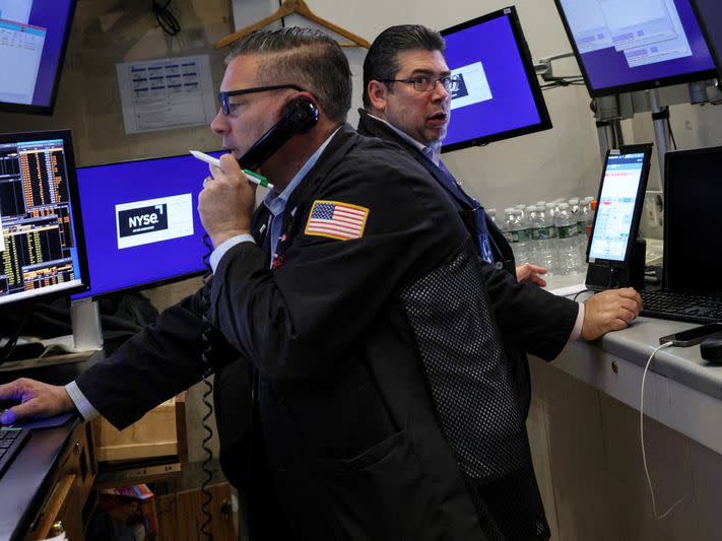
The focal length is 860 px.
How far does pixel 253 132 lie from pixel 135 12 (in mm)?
1829

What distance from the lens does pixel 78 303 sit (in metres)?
2.35

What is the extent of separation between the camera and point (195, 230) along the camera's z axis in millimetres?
2641

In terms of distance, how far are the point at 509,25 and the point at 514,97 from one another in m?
0.23

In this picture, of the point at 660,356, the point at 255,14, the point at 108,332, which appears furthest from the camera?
the point at 255,14

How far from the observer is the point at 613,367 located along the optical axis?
1.79 meters

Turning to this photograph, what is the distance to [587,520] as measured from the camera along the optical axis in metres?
2.72

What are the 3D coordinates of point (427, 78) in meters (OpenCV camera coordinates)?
(0.19, -0.55, 2.49)

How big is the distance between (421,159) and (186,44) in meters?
1.30

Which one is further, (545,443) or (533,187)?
(533,187)

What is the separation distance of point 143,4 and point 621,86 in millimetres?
1665

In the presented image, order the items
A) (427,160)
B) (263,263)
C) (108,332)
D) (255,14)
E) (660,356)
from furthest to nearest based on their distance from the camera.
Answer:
(255,14) > (108,332) > (427,160) > (660,356) > (263,263)

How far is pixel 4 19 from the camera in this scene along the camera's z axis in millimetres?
2331

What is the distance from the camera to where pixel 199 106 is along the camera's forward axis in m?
3.12

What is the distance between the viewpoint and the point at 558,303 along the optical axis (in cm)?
179

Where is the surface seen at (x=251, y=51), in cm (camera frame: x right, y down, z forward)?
(-19, -37, 147)

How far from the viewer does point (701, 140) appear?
268cm

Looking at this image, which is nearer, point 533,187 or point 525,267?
point 525,267

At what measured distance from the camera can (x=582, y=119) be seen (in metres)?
3.29

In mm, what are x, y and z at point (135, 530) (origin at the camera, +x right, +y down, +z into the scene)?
(-625, 721, 2393)

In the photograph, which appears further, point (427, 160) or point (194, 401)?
point (194, 401)

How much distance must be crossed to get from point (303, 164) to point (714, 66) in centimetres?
123

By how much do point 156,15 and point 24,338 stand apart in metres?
1.25
